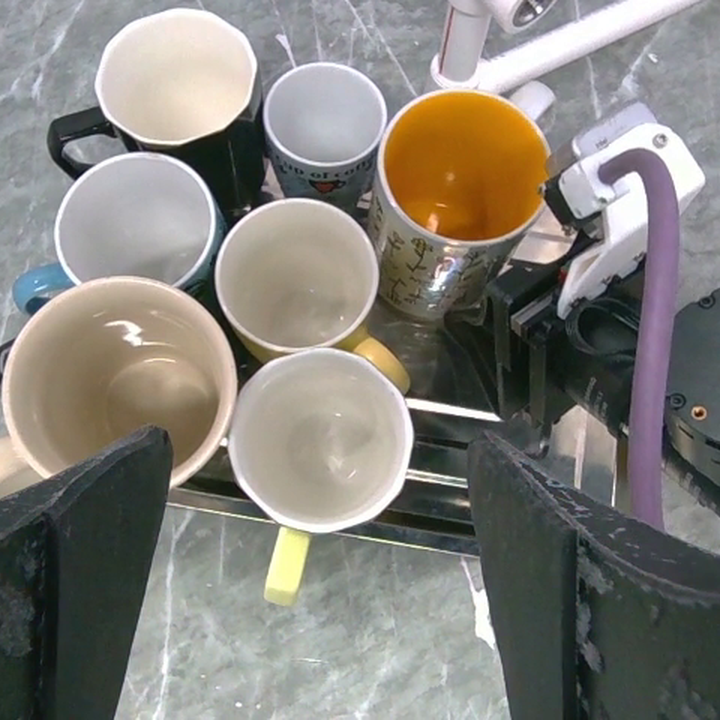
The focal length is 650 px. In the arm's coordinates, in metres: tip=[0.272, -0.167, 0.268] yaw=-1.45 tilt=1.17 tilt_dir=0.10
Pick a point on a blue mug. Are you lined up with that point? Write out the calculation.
Blue mug: pixel (140, 225)
Spot straight below the gripper: (312, 498)
Error right in the picture ≈ -0.098 m
Error up in the picture ≈ 0.146 m
Picture right, in the arm's axes = (cos(yaw), sin(yaw)) = (cos(-1.45), sin(-1.45)) = (0.121, -0.993)
Picture up, in the arm's axes = (-sin(yaw), cos(yaw)) = (0.993, 0.121)
Move = error right * picture right + error up * picture up = -0.098 * (0.121, -0.993) + 0.146 * (0.993, 0.121) = (0.133, 0.115) m
New position = tip + move = (0.272, -0.167) + (0.133, 0.115) = (0.405, -0.052) m
Length of the move = sqrt(0.133^2 + 0.115^2) = 0.176 m
Lined up (within 0.02 m)? 0.176 >= 0.02, so no
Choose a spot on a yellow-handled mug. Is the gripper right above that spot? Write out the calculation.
Yellow-handled mug: pixel (299, 270)
Spot straight below the gripper: (312, 498)
Error right in the picture ≈ -0.010 m
Error up in the picture ≈ 0.131 m
Picture right, in the arm's axes = (cos(yaw), sin(yaw)) = (cos(-1.45), sin(-1.45)) = (0.121, -0.993)
Picture up, in the arm's axes = (-sin(yaw), cos(yaw)) = (0.993, 0.121)
Move = error right * picture right + error up * picture up = -0.010 * (0.121, -0.993) + 0.131 * (0.993, 0.121) = (0.129, 0.026) m
New position = tip + move = (0.272, -0.167) + (0.129, 0.026) = (0.401, -0.141) m
Length of the move = sqrt(0.129^2 + 0.026^2) = 0.132 m
Lined up (within 0.02 m)? 0.132 >= 0.02, so no
